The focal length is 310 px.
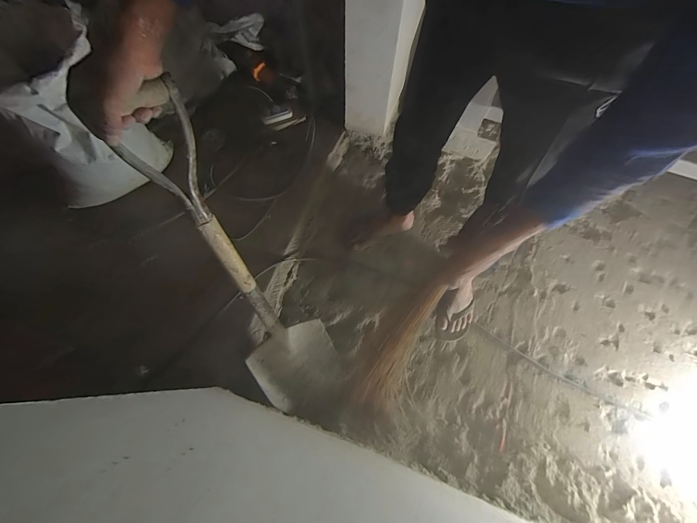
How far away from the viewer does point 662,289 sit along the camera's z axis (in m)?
1.070

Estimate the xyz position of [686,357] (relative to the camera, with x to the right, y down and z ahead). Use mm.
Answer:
(1081, 306, 989)

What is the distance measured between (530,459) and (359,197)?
985 millimetres

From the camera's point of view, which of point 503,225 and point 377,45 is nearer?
point 503,225

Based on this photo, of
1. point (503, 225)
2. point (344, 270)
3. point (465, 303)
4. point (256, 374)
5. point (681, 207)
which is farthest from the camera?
point (681, 207)

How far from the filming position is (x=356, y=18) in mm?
820

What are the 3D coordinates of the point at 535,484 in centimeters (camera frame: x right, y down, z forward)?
(52.0, 62.2, 86.1)

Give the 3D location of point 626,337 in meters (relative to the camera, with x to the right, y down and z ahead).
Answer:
(0.901, 0.245, 1.002)

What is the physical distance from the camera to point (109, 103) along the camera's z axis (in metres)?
0.371

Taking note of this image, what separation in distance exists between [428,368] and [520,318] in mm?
349

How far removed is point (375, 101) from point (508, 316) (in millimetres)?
837

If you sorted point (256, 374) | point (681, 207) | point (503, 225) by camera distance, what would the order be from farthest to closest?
1. point (681, 207)
2. point (256, 374)
3. point (503, 225)

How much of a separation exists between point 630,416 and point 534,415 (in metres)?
0.283

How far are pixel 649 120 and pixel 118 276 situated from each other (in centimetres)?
126.1

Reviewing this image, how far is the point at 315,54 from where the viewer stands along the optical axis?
44.67 inches

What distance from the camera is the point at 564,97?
0.497 m

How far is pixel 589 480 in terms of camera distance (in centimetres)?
86.4

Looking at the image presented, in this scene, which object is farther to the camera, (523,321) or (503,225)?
(523,321)

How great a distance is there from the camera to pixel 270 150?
1171mm

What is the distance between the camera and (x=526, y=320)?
100.6 centimetres

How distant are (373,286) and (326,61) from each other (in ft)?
2.836

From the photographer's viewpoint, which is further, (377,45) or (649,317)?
(649,317)

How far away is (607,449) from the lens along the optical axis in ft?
2.919
